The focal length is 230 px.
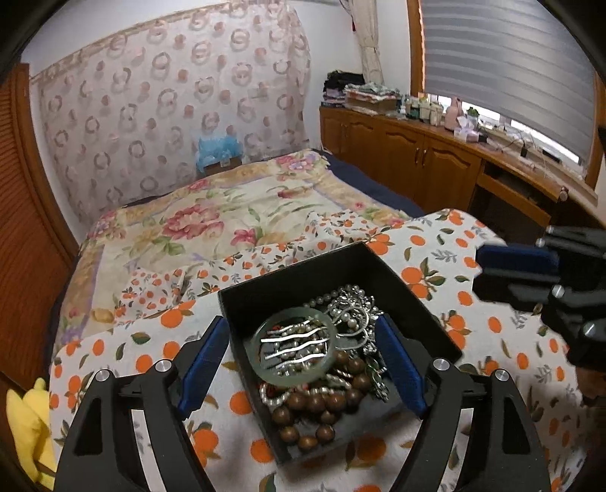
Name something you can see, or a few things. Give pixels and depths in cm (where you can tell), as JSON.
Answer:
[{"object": "green bangle", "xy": [294, 346]}, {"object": "orange-print cloth", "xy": [447, 265], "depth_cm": 24.7}, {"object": "black box", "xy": [413, 303], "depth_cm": 15.4}]

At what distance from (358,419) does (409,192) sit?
1563mm

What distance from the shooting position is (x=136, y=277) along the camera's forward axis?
2.063 ft

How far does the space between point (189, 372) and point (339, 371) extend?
11.9 cm

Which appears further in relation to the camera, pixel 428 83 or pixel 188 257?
pixel 428 83

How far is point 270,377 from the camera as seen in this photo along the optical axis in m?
0.15

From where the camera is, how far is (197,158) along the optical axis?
1653 mm

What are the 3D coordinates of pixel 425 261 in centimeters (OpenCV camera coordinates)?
(14.8, 0.5, 25.4)

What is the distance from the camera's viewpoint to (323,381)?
0.15 m

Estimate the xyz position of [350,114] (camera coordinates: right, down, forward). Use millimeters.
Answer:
(382, -1139, 1582)

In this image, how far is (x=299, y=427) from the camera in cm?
13.5

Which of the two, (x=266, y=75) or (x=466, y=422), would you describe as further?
(x=266, y=75)

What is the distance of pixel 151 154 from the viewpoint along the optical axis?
141.6 cm

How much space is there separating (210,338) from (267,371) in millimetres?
80

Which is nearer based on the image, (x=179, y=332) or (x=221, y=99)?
(x=179, y=332)

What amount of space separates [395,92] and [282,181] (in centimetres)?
118.9

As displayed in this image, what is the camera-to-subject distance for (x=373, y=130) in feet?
4.78

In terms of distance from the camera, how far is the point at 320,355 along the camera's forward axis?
0.16m
